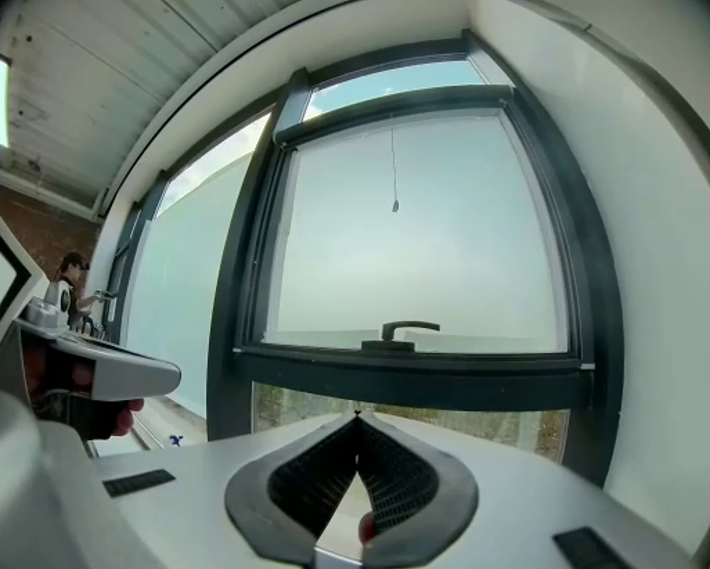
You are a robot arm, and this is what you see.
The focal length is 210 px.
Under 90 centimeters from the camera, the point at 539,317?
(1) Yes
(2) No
1
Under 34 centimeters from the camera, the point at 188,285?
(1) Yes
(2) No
2
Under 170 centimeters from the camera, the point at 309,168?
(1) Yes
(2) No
1
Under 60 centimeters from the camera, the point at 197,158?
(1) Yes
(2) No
2
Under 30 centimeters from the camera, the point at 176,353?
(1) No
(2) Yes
1
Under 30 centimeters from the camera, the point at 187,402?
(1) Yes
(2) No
2
